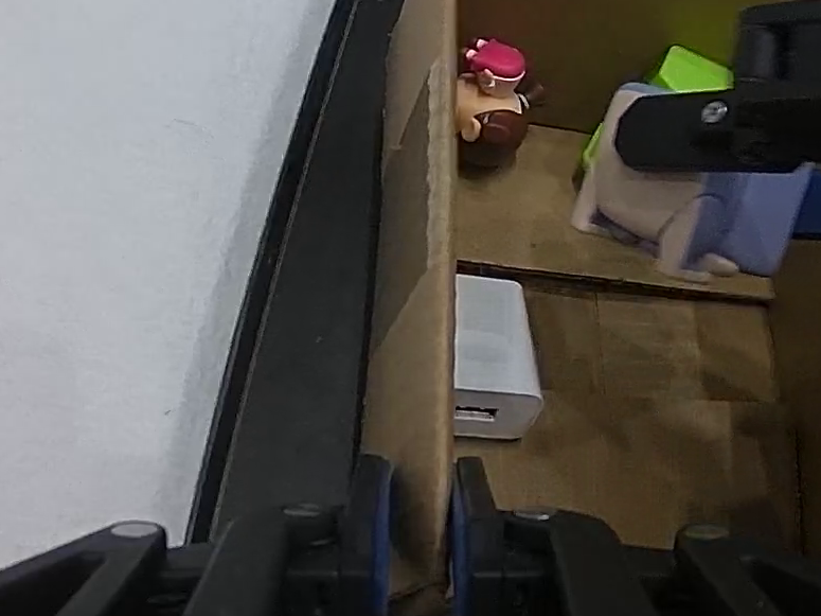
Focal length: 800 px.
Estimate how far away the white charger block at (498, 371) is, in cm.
23.7
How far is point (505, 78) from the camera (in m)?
0.257
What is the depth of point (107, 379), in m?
0.235
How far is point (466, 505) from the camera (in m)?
0.116
